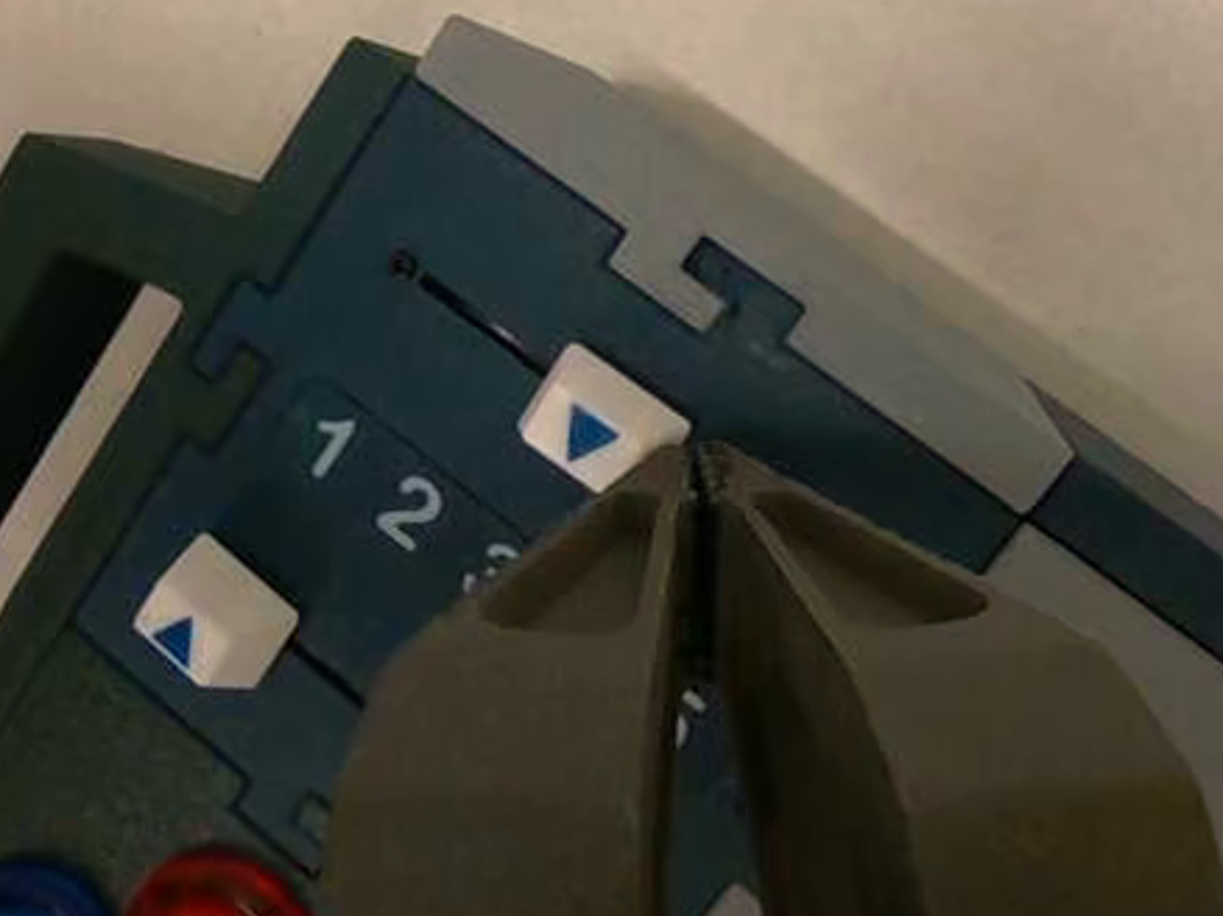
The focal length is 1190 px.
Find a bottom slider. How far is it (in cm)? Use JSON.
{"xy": [216, 612], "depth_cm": 16.0}
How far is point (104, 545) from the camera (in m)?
0.177
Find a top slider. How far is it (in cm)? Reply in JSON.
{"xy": [601, 428], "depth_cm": 15.7}
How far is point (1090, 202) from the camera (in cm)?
22.4
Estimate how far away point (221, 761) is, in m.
0.175
